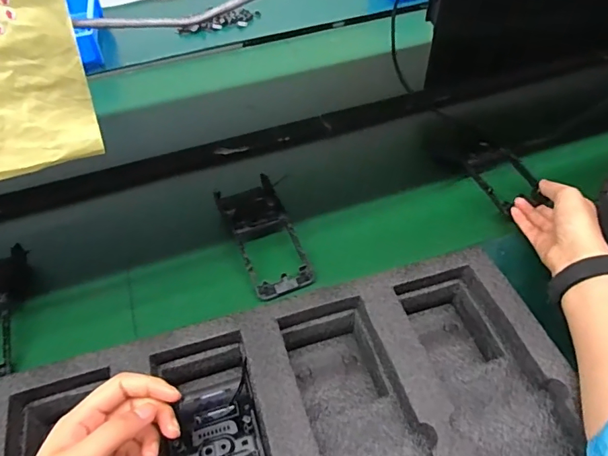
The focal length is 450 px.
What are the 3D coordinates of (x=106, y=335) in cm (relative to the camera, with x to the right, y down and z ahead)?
(-22.3, 12.2, 50.6)

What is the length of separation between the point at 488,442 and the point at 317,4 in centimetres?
101.5

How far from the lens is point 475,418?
0.381 m

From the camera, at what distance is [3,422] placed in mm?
360

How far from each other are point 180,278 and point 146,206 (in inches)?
7.39

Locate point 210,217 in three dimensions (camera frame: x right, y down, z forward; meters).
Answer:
(-0.146, -0.016, 0.708)

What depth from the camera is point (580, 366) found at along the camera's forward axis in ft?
1.211

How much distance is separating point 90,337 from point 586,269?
0.512 meters

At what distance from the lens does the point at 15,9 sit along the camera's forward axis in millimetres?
229

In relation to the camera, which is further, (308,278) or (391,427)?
(308,278)

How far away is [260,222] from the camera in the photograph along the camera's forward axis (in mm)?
572

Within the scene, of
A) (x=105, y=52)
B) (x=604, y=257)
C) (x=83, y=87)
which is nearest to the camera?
(x=83, y=87)

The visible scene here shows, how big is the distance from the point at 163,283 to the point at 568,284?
444 millimetres

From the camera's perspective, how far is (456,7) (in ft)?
2.889

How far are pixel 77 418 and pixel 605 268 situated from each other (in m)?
0.442

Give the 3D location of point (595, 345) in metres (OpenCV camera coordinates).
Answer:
(0.231, 0.093, 0.363)

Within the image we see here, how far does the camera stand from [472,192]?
60.9 cm

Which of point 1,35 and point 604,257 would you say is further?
point 604,257

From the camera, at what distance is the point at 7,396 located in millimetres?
372

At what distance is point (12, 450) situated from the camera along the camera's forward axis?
13.89 inches

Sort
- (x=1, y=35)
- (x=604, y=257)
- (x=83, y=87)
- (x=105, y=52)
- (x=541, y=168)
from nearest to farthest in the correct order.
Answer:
(x=1, y=35), (x=83, y=87), (x=604, y=257), (x=541, y=168), (x=105, y=52)

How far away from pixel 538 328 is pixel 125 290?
0.453m
